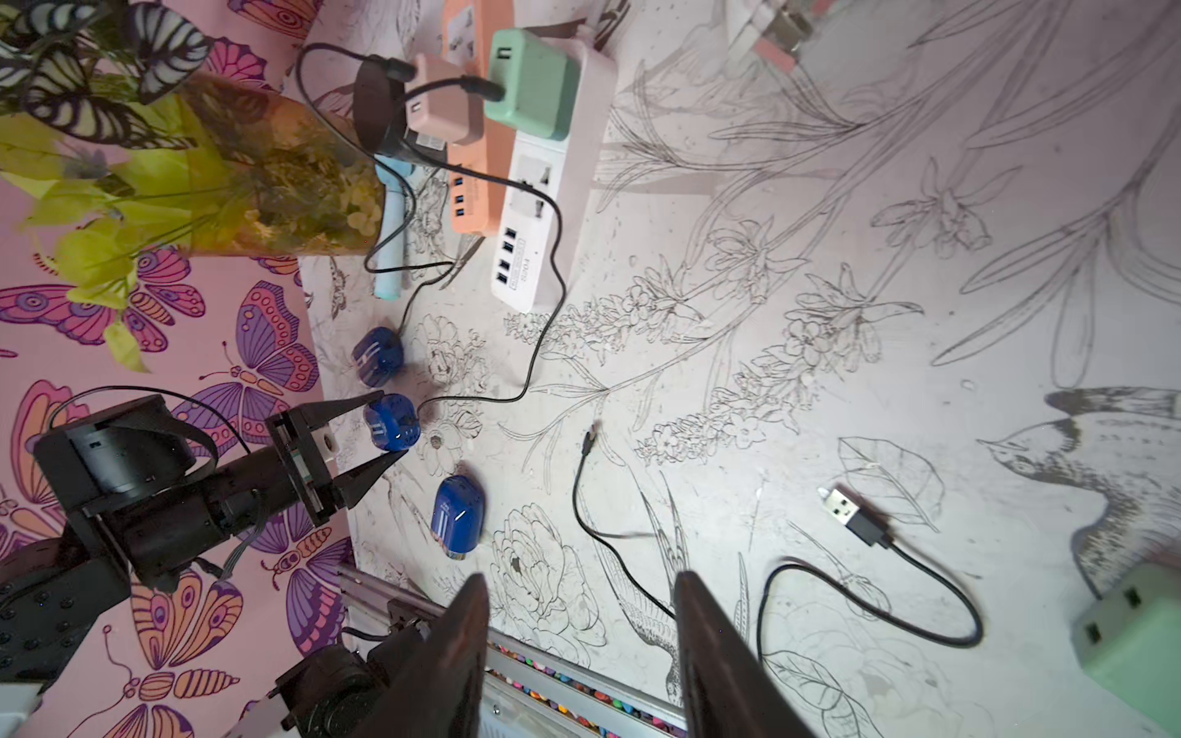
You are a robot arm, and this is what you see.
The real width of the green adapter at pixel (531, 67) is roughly 4.9 cm.
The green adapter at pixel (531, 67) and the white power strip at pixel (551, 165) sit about 5.5 cm from each other.
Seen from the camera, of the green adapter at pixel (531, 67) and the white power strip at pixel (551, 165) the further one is the white power strip.
